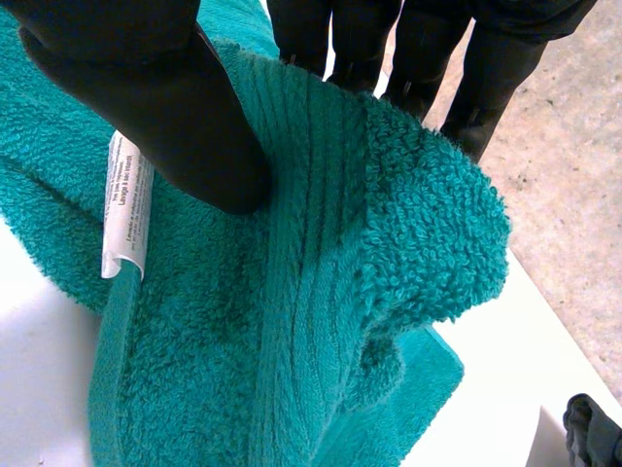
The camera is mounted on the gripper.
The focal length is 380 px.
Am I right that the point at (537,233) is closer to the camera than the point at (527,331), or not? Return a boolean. False
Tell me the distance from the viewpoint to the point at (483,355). 0.349m from the camera.
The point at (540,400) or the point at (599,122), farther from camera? The point at (599,122) is more distant.
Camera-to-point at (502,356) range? I'd say 0.375m.
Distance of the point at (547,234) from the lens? Around 0.585m.
